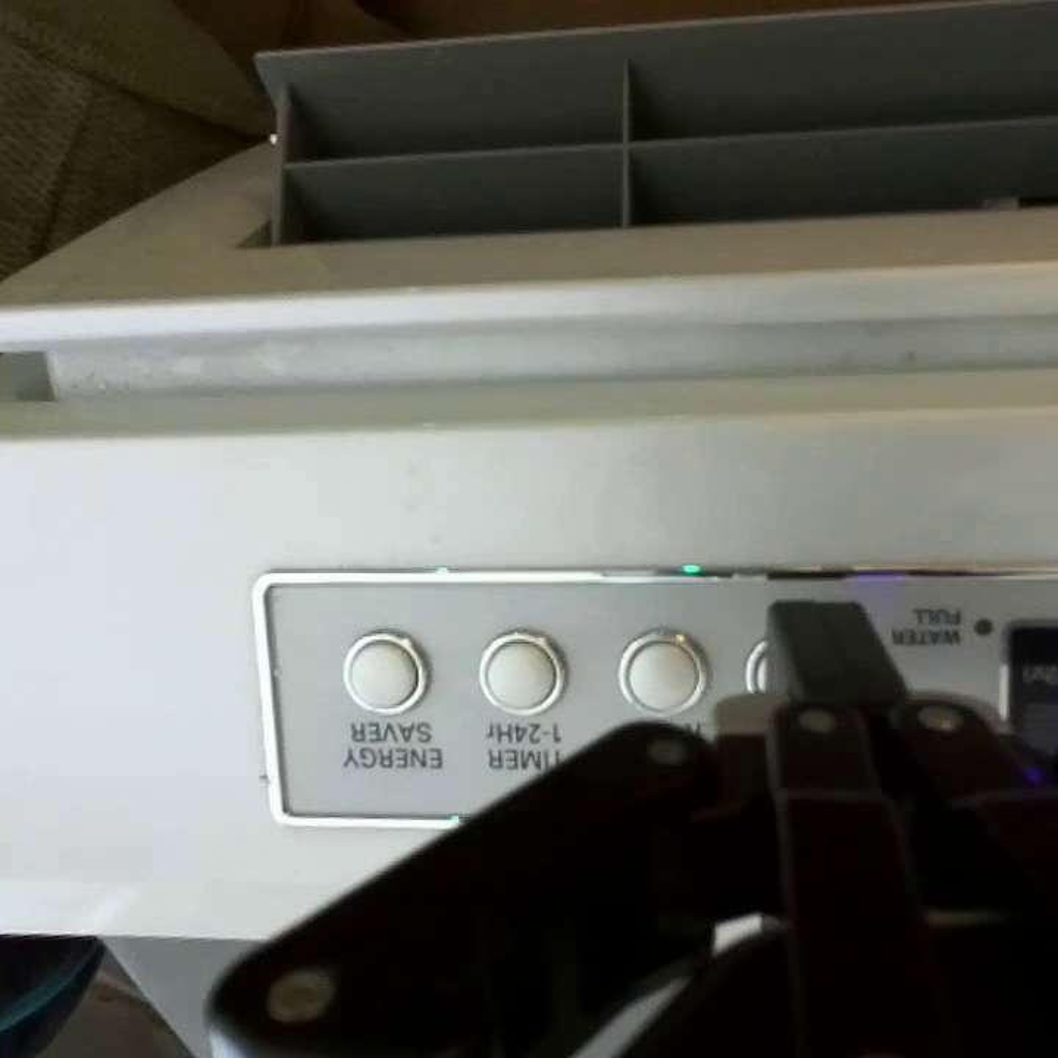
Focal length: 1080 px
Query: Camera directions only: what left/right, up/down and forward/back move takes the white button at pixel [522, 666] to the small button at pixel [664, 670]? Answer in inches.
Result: right by 1.0, then down by 0.0, then back by 0.1
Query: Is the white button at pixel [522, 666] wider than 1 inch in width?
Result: no
